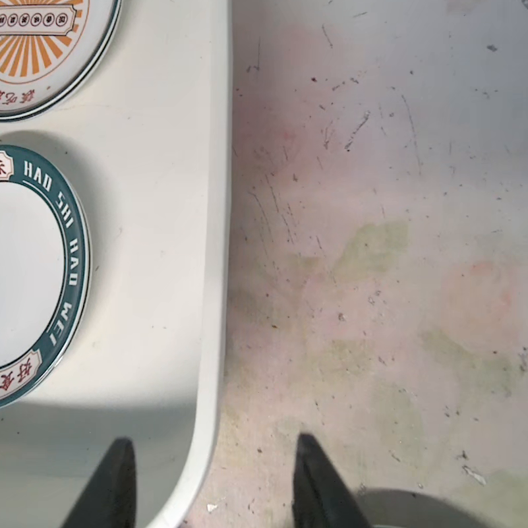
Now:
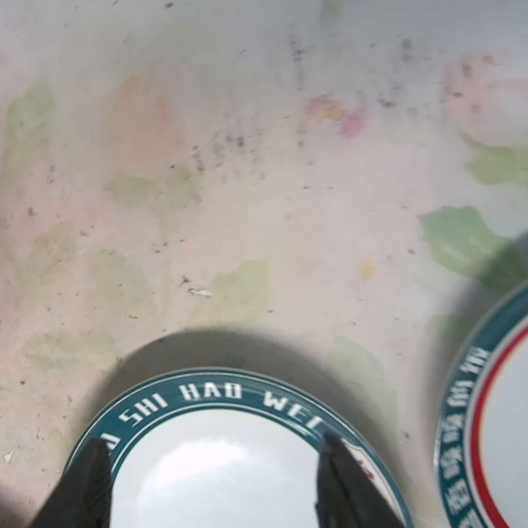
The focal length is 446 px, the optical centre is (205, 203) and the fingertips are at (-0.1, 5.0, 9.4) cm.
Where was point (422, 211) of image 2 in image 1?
out of view
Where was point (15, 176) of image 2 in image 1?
[340, 281]
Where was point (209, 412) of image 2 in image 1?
out of view
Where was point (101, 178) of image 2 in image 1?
[420, 325]
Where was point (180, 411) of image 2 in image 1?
out of view
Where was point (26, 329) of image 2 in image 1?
[286, 408]
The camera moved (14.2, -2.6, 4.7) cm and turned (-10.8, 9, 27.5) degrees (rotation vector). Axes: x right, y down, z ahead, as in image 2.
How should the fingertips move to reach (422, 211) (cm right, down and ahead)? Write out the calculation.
In image 1: out of view, so can't triangulate
Depth by eye ≈ 20.4 cm
Right of the camera = (x − centre x) × depth ÷ focal length = (422 − 205) × 20.4 ÷ 446 = 9.9 cm
Down from the camera = (y − centre y) × depth ÷ focal length = (211 − 203) × 20.4 ÷ 446 = 0.4 cm
Offset = (right, down, depth) − fingertips = (9.9, 0.4, 20.4) − (-0.1, 5.0, 9.4) = (10.0, -4.6, 11.0) cm
Would closing now pinch that exact spot? no
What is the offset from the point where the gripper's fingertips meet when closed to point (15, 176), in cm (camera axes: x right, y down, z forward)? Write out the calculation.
In image 1: (340, 281)
Lens distortion: small
Without the rotation = (340, 281) rotated by (10.8, -9, -27.5) degrees = (269, 146)
Parallax in x = 269 − 15 = 254 px
Pixels from centre = 269 − 205 = 64 px
Depth = (focal length × move right − pixels from centre × move ahead) ÷ parallax = (446 × 14.2 − 64 × 4.7) ÷ 254 = (6333.2 − 300.8) ÷ 254 = 6032.4 ÷ 254 = 23.7 cm
Right of the camera = (x − centre x) × depth ÷ focal length = (15 − 205) × 23.7 ÷ 446 = -10.1 cm
Down from the camera = (y − centre y) × depth ÷ focal length = (176 − 203) × 23.7 ÷ 446 = -1.4 cm
Offset = (right, down, depth) − fingertips = (-10.1, -1.4, 23.7) − (-0.1, 5.0, 9.4) = (-10.0, -6.4, 14.3) cm
Would closing now pinch that exact spot? no
